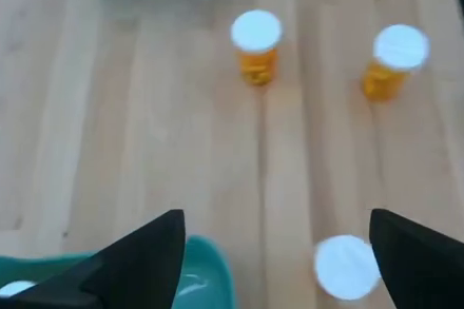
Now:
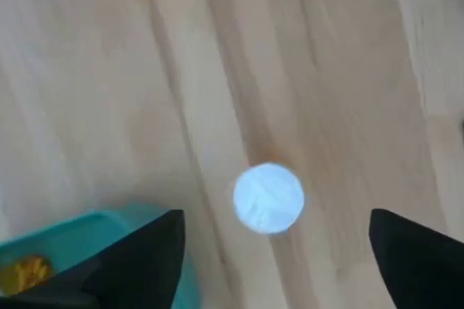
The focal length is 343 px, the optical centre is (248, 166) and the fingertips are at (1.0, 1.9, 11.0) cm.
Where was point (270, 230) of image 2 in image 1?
[337, 295]
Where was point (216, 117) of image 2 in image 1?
[291, 205]
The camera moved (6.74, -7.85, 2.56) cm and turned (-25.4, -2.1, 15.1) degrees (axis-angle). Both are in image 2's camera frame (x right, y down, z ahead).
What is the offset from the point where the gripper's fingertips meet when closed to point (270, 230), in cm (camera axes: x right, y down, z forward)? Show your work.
In image 1: (337, 295)
Lens distortion: small
With the camera's turn undone = (337, 295) rotated by (25.4, 2.1, -15.1) degrees = (356, 112)
Shift in y = 112 - 230 = -118 px
Pixels from centre = 112 - 166 = -54 px
Depth = (focal length * move down - pixels from centre * move ahead) / shift = (343 * (-7.85) - (-54) * 2.56) / (-118) = (-2692.55 - (-138.24)) / (-118) = -2554.31 / (-118) = 21.6 cm
Right of the camera = (x - centre x) * depth / focal length = (270 - 248) * 21.6 / 343 = 1.4 cm
Down from the camera = (y - centre y) * depth / focal length = (230 - 166) * 21.6 / 343 = 4.0 cm
From the fingertips = (right, down, depth) - fingertips = (1.4, 4.0, 21.6) - (1.0, 1.9, 11.0) = (0.4, 2.1, 10.6) cm
Between the fingers? no
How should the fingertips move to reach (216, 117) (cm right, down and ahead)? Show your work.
In image 1: (291, 205)
Lens distortion: small
With the camera's turn undone = (291, 205) rotated by (25.4, 2.1, -15.1) degrees = (295, 34)
Shift in y = 34 - 117 = -83 px
Pixels from centre = 34 - 166 = -132 px
Depth = (focal length * move down - pixels from centre * move ahead) / shift = (343 * (-7.85) - (-132) * 2.56) / (-83) = (-2692.55 - (-337.92)) / (-83) = -2354.63 / (-83) = 28.4 cm
Right of the camera = (x - centre x) * depth / focal length = (216 - 248) * 28.4 / 343 = -2.6 cm
Down from the camera = (y - centre y) * depth / focal length = (117 - 166) * 28.4 / 343 = -4.1 cm
From the fingertips = (right, down, depth) - fingertips = (-2.6, -4.1, 28.4) - (1.0, 1.9, 11.0) = (-3.6, -6.0, 17.4) cm
Between the fingers? no
